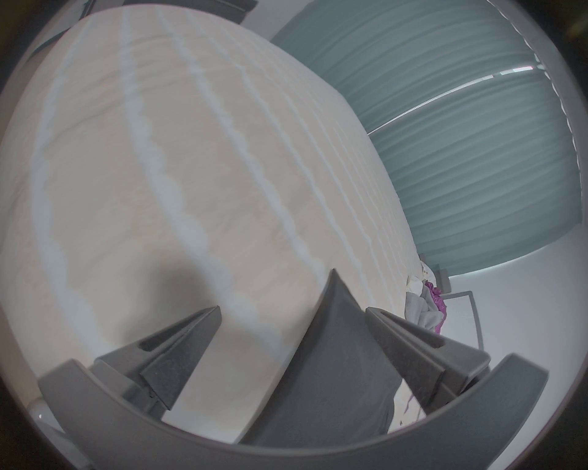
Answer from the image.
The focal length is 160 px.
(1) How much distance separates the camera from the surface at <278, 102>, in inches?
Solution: 7.8 in.
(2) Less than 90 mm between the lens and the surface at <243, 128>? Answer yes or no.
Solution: No.
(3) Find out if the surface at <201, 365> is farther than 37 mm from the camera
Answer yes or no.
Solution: Yes.
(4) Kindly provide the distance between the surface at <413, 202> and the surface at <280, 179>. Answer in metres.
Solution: 1.598 m.
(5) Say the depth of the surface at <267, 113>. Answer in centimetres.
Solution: 16.8 cm.
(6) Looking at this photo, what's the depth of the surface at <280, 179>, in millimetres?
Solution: 152 mm.
